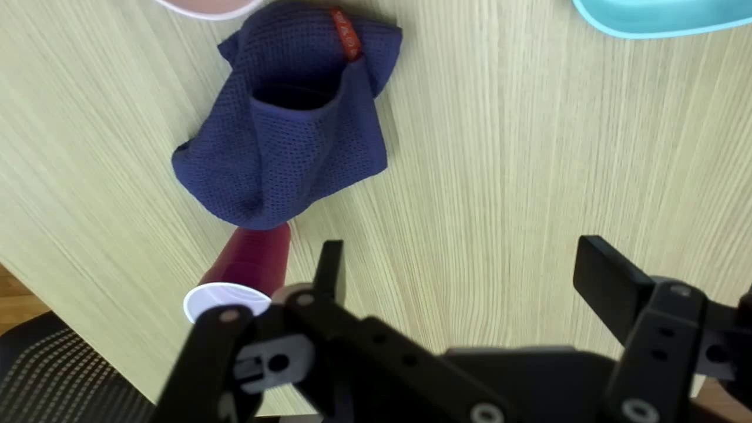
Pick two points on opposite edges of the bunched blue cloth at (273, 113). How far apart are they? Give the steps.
Real span ≈ 14.0 cm
Endpoints: (215, 101), (382, 138)
Span in the image = √((382 − 215)² + (138 − 101)²) = 171 px
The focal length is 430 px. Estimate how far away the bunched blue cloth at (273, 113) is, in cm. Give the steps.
Depth = focal length × real span ÷ span in the image = 430 × 14.0 ÷ 171 = 35.2 cm
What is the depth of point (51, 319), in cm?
92.0
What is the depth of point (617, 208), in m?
0.448
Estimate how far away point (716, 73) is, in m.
0.354
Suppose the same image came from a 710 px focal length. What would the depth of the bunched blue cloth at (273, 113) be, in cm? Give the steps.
Depth = focal length × real span ÷ span in the image = 710 × 14.0 ÷ 171 = 58.1 cm
